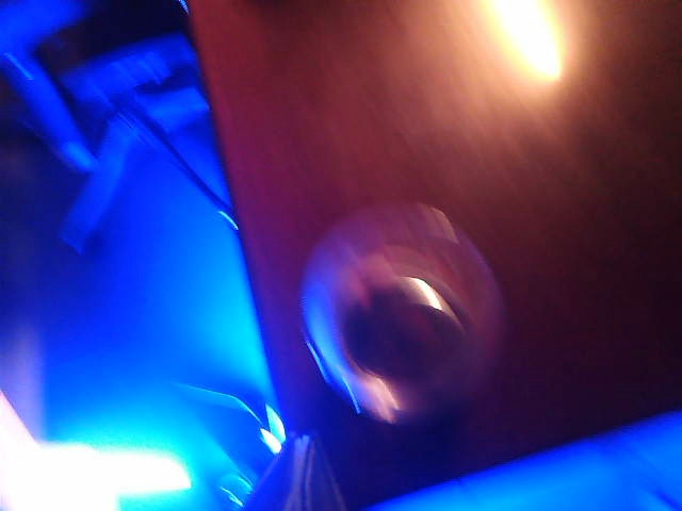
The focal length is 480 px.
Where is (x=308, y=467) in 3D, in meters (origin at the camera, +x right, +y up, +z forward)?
(-0.007, -0.039, 0.088)

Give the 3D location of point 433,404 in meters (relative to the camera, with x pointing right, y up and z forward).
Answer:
(0.047, -0.082, 0.265)

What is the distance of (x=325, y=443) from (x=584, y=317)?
159mm

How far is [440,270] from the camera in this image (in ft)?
0.932

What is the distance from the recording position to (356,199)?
0.312 meters

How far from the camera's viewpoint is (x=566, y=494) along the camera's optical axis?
9.64 inches

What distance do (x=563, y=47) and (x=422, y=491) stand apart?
292 mm

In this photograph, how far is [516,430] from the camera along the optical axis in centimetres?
25.6

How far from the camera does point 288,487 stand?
0.275 feet

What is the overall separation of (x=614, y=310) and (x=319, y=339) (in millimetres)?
165

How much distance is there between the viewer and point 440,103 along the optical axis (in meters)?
0.327

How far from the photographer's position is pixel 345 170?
0.320m

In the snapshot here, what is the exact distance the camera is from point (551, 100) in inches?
12.41

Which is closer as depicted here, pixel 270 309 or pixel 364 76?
pixel 270 309

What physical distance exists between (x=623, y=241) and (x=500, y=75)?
5.31 inches

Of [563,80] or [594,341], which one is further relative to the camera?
[563,80]

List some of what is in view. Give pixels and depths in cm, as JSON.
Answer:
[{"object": "cup", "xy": [401, 315], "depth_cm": 28.0}]

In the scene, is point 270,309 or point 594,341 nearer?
point 594,341
